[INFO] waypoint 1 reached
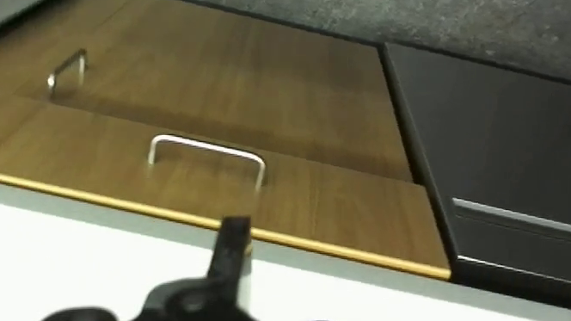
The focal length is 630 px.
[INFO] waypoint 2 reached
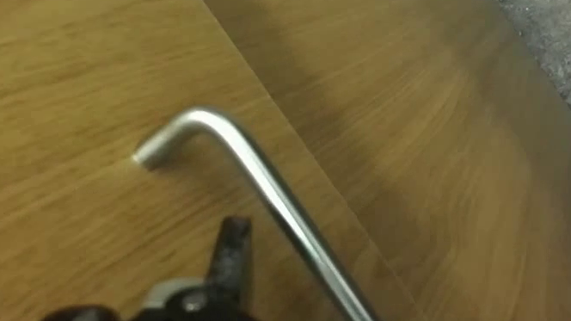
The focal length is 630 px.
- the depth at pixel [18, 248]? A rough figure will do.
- 6 in
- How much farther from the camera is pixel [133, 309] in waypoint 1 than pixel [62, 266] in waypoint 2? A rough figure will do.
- 15 in
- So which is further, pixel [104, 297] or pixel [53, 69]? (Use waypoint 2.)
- pixel [53, 69]
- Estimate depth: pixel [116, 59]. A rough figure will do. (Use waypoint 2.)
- 8 in
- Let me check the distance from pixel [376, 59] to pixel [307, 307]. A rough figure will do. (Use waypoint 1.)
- 25 in
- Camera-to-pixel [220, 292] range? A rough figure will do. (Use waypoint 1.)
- 5 in
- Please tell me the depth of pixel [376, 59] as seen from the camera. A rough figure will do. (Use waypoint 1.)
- 42 in
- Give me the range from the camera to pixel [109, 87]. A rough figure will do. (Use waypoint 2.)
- 7 in
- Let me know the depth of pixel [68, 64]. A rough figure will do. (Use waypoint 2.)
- 7 in
